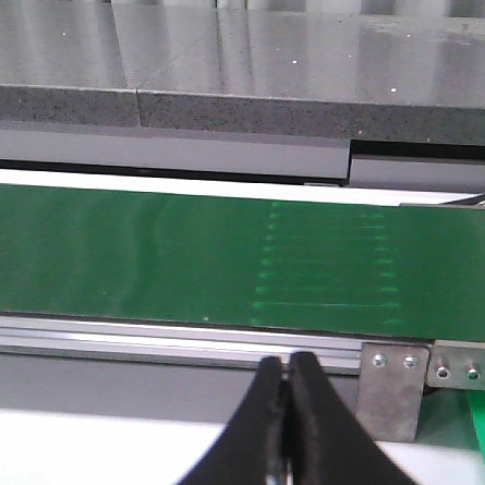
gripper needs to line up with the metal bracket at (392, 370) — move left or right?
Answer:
right
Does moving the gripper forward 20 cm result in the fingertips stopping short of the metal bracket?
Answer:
No.
